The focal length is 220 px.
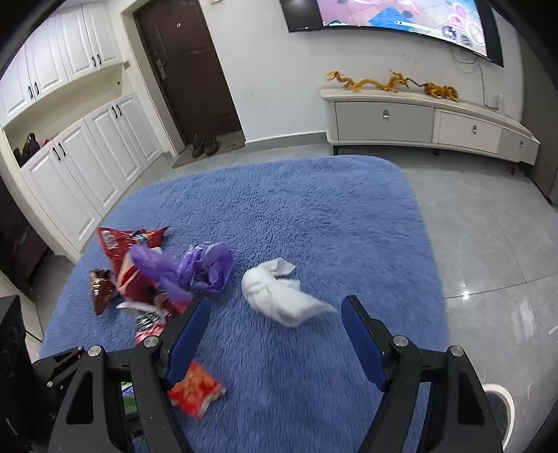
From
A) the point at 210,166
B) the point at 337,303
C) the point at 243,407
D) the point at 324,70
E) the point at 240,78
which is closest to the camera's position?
the point at 243,407

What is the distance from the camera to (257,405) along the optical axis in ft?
0.38

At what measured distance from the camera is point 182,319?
0.294ft

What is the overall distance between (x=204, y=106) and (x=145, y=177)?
3.037 ft

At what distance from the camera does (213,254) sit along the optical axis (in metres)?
0.17

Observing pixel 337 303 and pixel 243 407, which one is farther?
pixel 337 303

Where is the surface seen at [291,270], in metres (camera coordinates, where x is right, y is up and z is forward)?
(0.014, -0.024, 0.184)

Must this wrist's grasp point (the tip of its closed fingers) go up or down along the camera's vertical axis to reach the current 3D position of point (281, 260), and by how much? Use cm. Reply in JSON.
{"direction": "up", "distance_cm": 2.0}

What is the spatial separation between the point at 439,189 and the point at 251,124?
1277 mm

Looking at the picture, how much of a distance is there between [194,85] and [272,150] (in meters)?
1.17

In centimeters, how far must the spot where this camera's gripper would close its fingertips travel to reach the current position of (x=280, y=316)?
2.1

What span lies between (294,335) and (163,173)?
207.0 cm

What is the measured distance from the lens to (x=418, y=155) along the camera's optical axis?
3.540 feet

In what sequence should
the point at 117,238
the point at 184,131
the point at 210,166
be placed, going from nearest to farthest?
the point at 117,238, the point at 210,166, the point at 184,131

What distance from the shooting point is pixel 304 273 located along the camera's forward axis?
179 millimetres

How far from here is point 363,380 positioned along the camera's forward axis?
11.1cm

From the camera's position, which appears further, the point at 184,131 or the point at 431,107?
the point at 184,131

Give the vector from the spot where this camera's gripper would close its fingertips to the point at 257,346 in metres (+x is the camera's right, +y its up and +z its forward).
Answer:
(-0.015, -0.041, 0.016)

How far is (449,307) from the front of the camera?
0.50 m

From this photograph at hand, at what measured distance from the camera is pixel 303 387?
0.12 m

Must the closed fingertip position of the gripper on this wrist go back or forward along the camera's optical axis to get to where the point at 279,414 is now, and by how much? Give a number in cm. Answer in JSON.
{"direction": "back", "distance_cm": 2.1}

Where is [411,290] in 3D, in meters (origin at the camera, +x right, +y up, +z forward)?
(0.107, -0.038, 0.142)

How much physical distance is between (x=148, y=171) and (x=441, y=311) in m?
2.31

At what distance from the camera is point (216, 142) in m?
1.73

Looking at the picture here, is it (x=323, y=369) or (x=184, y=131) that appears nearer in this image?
(x=323, y=369)

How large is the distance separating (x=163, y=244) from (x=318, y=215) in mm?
200

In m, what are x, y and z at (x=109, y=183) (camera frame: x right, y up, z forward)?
(-1.390, 0.497, 1.350)
